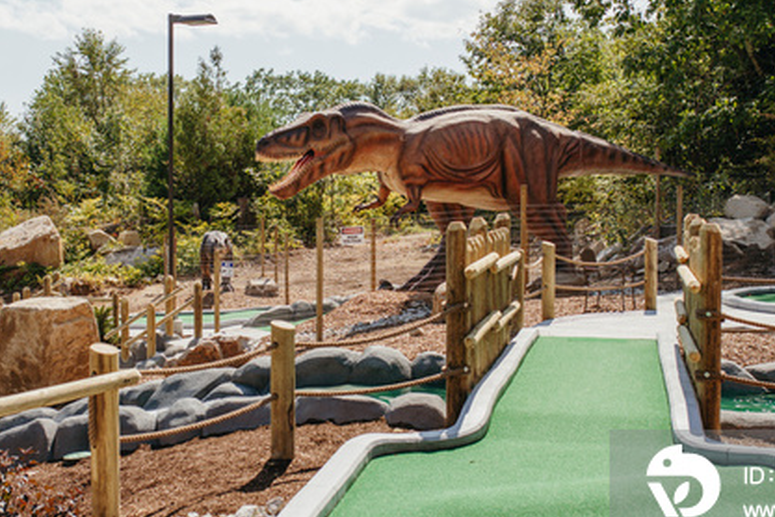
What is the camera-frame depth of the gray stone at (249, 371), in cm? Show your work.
Opposite edges: (233, 374), (270, 374)
Real span across the view ≈ 31.7 cm
Span in pixels = 270 − 233 = 37 px
Focal length ≈ 890 px
Distance from the camera = focal length × real span ÷ span in pixels = 890 × 31.7 ÷ 37 = 762.5 cm
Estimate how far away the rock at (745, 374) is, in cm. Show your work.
Opposite edges: (721, 391), (766, 391)
Real span across the view ≈ 36.9 cm
Span in pixels = 766 − 721 = 45 px
Distance from the camera = focal length × real span ÷ span in pixels = 890 × 36.9 ÷ 45 = 729.8 cm
